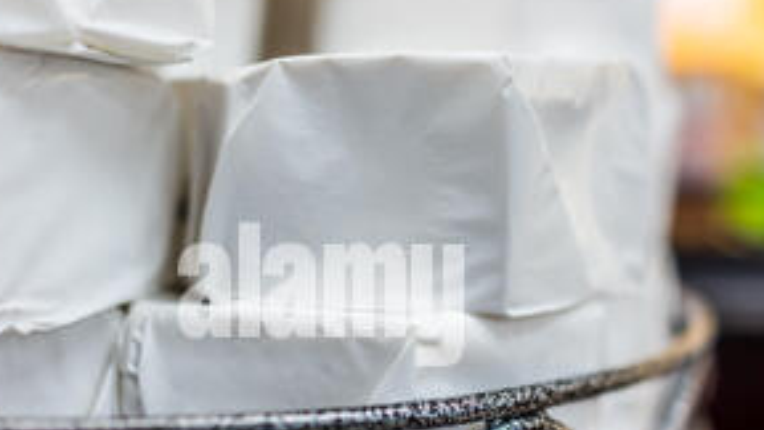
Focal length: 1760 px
Operator: Checking: how far is the folded paper wrapping at 378,375 from my camera right now (metres)? Just the number.
Robot: 0.358
